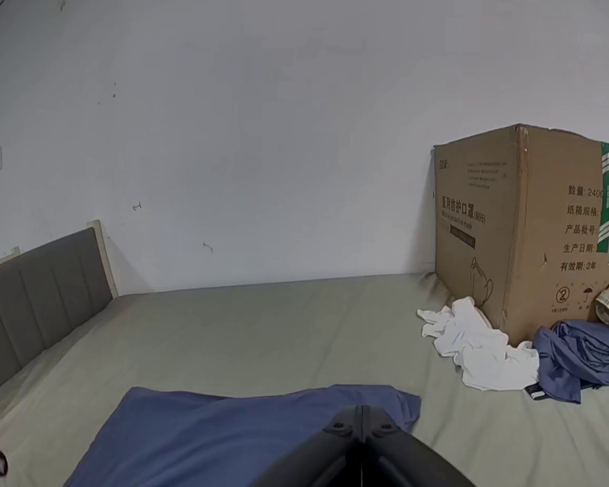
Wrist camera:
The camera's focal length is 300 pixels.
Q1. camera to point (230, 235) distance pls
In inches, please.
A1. Roughly 47.5 inches from the viewpoint.

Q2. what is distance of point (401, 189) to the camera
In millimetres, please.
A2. Close to 1073 millimetres.

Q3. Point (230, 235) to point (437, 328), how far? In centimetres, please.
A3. I'd say 86.8 centimetres.

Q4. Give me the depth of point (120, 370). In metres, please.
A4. 0.657 metres from the camera.

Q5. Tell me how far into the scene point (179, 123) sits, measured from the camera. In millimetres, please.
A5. Approximately 1134 millimetres.

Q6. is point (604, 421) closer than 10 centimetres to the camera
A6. no

